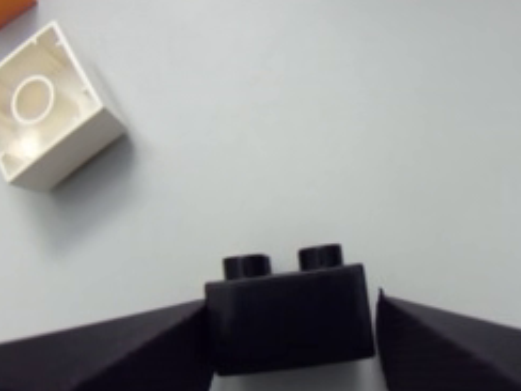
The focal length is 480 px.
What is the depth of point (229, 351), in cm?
9.9
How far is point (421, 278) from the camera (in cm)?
12.2
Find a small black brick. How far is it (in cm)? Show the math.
Location: (289, 306)
Edges: (282, 274), (295, 368)
Size in pixels = sqrt((295 - 282)^2 + (368 - 274)^2) = 95 px
Real size ≈ 2.1 cm
Distance from the camera = focal length * real size / size in pixels = 480 * 2.1 / 95 = 10.6 cm
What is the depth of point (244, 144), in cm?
12.8
